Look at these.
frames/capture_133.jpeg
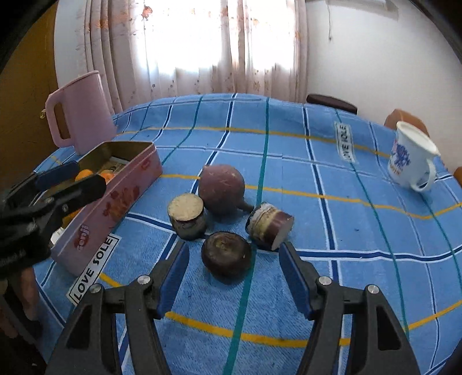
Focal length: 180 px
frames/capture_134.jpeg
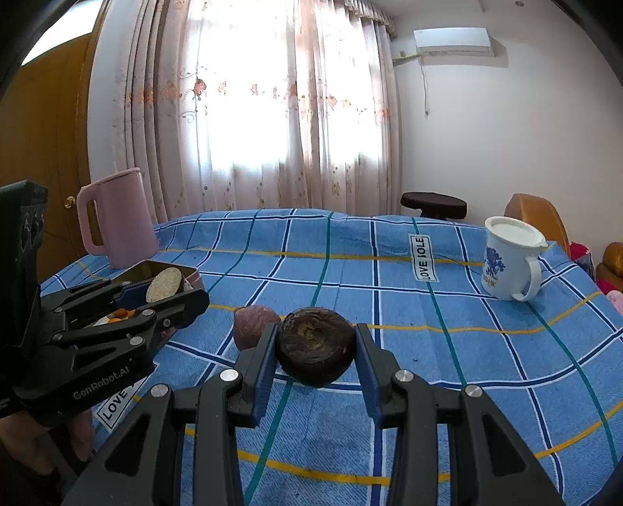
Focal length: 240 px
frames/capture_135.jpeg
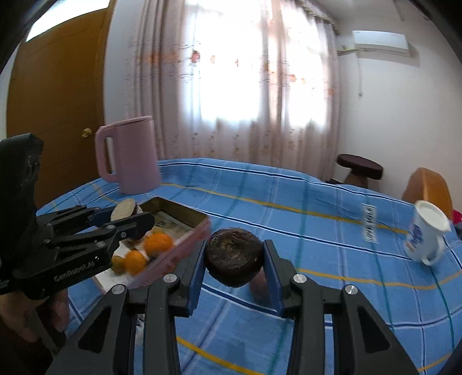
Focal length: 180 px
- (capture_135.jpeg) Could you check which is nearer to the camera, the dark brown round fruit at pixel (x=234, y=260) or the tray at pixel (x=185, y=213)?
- the dark brown round fruit
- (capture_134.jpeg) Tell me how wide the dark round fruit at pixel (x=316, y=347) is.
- 0.038 m
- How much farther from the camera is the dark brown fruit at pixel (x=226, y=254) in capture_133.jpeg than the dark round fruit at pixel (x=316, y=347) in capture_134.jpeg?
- 0.022 m
